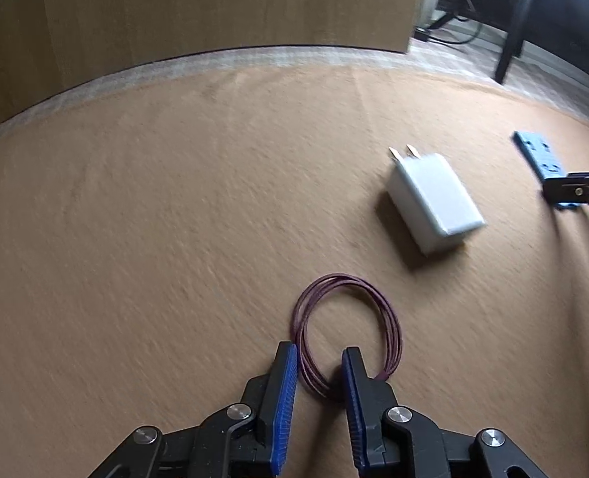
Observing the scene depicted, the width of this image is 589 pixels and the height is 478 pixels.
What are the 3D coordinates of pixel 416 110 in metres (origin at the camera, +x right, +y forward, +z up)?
(0.097, 0.224, 0.108)

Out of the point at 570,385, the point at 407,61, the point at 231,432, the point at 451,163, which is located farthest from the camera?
the point at 407,61

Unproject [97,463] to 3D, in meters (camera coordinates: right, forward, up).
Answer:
(-0.103, 0.100, -0.107)

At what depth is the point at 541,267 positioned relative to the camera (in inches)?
6.12

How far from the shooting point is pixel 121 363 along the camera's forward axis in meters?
0.128

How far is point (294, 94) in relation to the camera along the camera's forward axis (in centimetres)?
22.8

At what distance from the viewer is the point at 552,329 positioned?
0.134 meters

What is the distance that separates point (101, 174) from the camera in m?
0.189

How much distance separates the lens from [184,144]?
0.199 metres

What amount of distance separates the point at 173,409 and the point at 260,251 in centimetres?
9.0

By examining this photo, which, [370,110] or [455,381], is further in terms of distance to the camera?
[370,110]

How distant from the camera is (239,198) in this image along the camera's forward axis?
0.574 ft

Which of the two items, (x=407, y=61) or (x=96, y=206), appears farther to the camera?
(x=407, y=61)

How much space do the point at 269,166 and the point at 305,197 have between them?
1.28 inches

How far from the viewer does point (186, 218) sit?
168 millimetres

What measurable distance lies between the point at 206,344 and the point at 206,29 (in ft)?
0.985

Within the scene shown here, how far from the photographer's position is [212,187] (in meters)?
0.179

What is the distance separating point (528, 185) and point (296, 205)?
18.6cm

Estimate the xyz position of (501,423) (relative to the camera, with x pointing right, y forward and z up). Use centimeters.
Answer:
(10.6, 11.0, -9.2)

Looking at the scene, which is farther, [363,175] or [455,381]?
[363,175]

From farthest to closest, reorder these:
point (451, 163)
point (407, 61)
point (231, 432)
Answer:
point (407, 61) > point (451, 163) > point (231, 432)

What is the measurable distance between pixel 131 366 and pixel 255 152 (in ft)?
0.476

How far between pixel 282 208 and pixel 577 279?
21.4 cm
